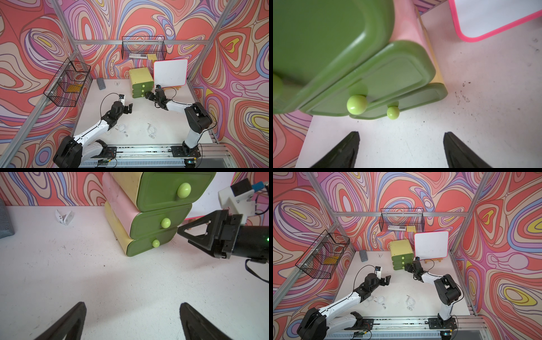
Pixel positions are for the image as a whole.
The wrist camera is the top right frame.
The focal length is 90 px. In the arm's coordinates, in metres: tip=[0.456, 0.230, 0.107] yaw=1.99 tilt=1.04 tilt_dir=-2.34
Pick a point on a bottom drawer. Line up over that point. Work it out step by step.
Bottom drawer: pixel (420, 100)
Spot straight below the gripper: (431, 136)
Offset right in the image ≈ -0.002 m
Offset up in the image ≈ 0.052 m
Image right, in the arm's axes = (cos(yaw), sin(yaw)) = (cos(1.99), sin(1.99)) = (-0.407, 0.913)
Image up, in the arm's axes = (-sin(yaw), cos(yaw)) = (-0.913, -0.407)
Move = offset right × image right + offset up × image up = -0.002 × (-0.407, 0.913) + 0.052 × (-0.913, -0.407) = (-0.047, -0.023) m
Goal = tip + move = (0.456, 0.230) + (-0.047, -0.023) = (0.409, 0.207) m
Distance to move = √((-0.047)² + (-0.023)²) = 0.052 m
Already lined up (within 0.02 m)? 0.052 ≥ 0.02, so no
